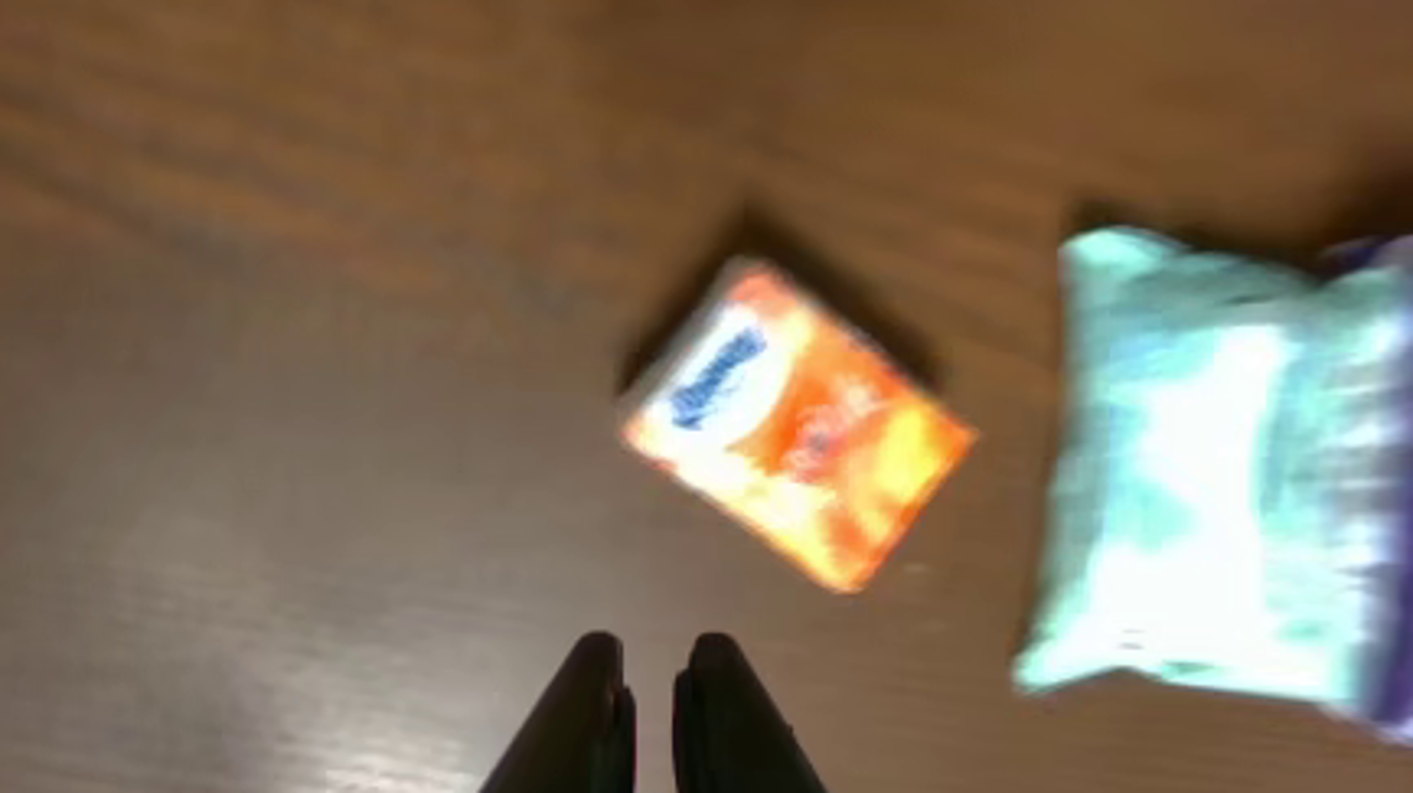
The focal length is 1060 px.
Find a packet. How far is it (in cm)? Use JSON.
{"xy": [781, 416], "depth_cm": 25.7}
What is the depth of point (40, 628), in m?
0.267
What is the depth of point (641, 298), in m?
0.280
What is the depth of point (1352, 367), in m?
0.263
